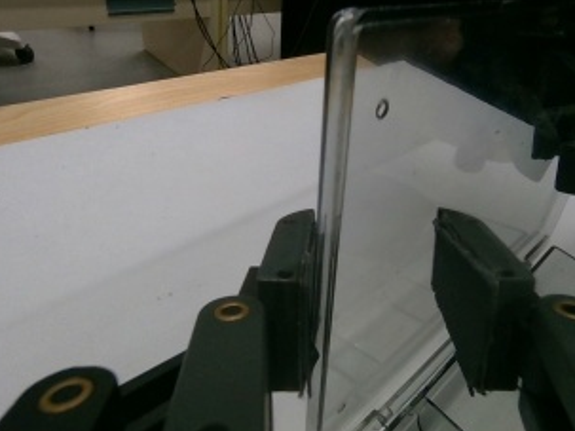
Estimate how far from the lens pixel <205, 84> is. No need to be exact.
45 centimetres
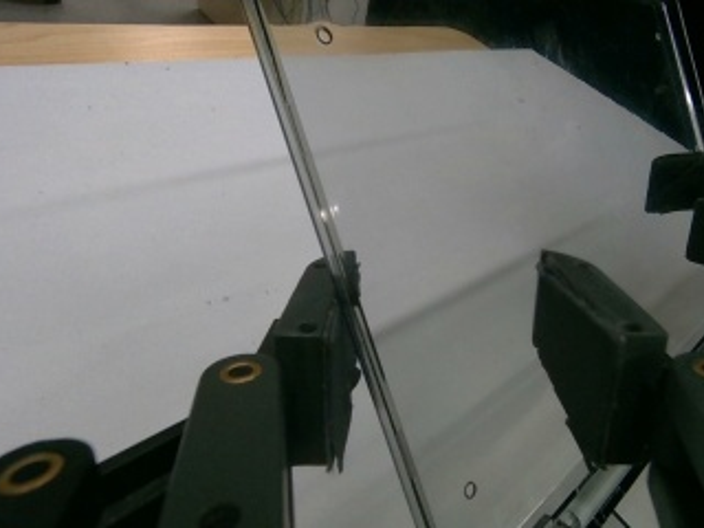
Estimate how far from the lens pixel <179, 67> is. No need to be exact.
28 centimetres
